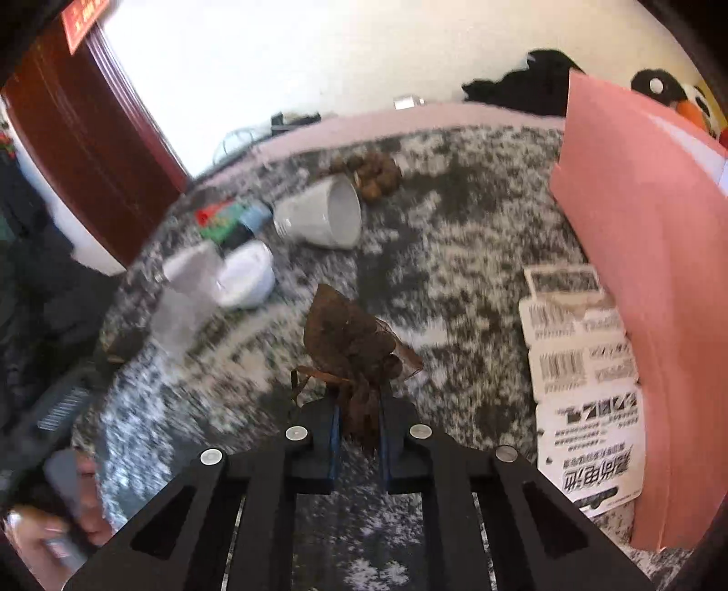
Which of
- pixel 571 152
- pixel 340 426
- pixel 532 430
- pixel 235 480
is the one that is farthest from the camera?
pixel 571 152

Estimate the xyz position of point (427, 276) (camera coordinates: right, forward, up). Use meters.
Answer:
(0.049, 0.193, 0.023)

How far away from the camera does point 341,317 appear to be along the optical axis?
0.126 m

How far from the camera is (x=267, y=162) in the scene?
38.4 centimetres

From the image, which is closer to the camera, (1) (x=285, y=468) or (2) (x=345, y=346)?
(1) (x=285, y=468)

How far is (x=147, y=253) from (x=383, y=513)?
0.486 meters

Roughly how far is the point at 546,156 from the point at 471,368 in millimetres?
266

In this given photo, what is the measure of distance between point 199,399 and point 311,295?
122mm

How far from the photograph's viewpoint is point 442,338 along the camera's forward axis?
165 millimetres

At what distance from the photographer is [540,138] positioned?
0.248 meters

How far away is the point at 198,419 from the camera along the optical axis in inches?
6.83

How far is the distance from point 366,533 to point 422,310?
140 millimetres

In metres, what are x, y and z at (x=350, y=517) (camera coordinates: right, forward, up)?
(-0.004, 0.120, -0.114)

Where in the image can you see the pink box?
(646, 273)

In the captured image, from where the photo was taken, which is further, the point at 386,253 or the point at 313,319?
the point at 386,253

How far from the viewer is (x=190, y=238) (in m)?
0.328

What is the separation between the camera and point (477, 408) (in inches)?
5.36

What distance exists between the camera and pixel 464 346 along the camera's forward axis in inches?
6.19
